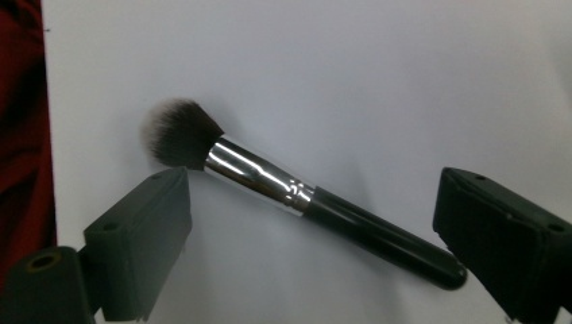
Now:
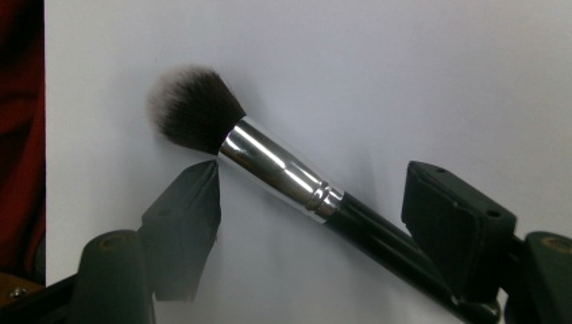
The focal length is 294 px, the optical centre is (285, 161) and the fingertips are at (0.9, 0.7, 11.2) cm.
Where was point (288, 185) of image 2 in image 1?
[266, 187]
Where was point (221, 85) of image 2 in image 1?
[201, 111]
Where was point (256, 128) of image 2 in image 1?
[234, 143]
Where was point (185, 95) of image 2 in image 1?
[171, 122]
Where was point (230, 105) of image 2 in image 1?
[210, 127]
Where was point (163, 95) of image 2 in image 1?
[153, 124]
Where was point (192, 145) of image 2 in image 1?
[181, 163]
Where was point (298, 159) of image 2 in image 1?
[274, 164]
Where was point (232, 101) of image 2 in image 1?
[211, 123]
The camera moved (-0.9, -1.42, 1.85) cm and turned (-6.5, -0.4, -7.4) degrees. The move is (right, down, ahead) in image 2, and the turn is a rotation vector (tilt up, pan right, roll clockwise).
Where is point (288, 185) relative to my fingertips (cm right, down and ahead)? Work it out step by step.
Match in image 1: (266, 187)
Lens distortion: small
Corrected for the turn = (266, 187) rotated by (6.5, 0.4, 7.4) degrees = (267, 151)
Disparity in y = 151 − 185 = -34 px
Pixels from centre = 151 − 161 = -10 px
Depth = (focal length × move down − pixels from centre × move ahead) ÷ disparity = (294 × (-1.42) − (-10) × 1.85) ÷ (-34) = (-417.48 − (-18.5)) ÷ (-34) = -398.98 ÷ (-34) = 11.7 cm
Right of the camera = (x − centre x) × depth ÷ focal length = (288 − 285) × 11.7 ÷ 294 = 0.1 cm
Down from the camera = (y − centre y) × depth ÷ focal length = (185 − 161) × 11.7 ÷ 294 = 1.0 cm
From the fingertips = (right, down, depth) − fingertips = (0.1, 1.0, 11.7) − (0.9, 0.7, 11.2) = (-0.8, 0.3, 0.5) cm
If I closed now, would that point be between the fingertips? yes
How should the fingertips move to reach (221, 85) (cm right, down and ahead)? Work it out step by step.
Match in image 1: (201, 111)
Lens distortion: small
Corrected for the turn = (201, 111) rotated by (6.5, 0.4, 7.4) degrees = (210, 65)
Disparity in y = 65 − 85 = -20 px
Pixels from centre = 65 − 161 = -96 px
Depth = (focal length × move down − pixels from centre × move ahead) ÷ disparity = (294 × (-1.42) − (-96) × 1.85) ÷ (-20) = (-417.48 − (-177.6)) ÷ (-20) = -239.88 ÷ (-20) = 12.0 cm
Right of the camera = (x − centre x) × depth ÷ focal length = (221 − 285) × 12.0 ÷ 294 = -2.6 cm
Down from the camera = (y − centre y) × depth ÷ focal length = (85 − 161) × 12.0 ÷ 294 = -3.1 cm
From the fingertips = (right, down, depth) − fingertips = (-2.6, -3.1, 12.0) − (0.9, 0.7, 11.2) = (-3.5, -3.8, 0.8) cm
If I closed now, would that point be between the fingertips? no
